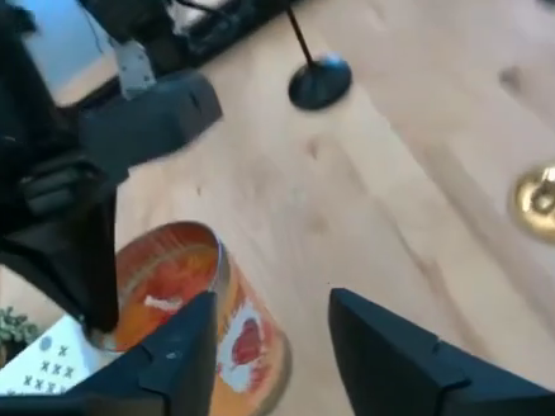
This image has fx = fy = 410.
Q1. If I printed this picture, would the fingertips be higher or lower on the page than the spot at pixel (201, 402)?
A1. Higher.

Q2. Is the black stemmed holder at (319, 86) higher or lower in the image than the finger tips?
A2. Higher.

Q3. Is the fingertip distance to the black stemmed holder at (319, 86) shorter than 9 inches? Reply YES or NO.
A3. NO.

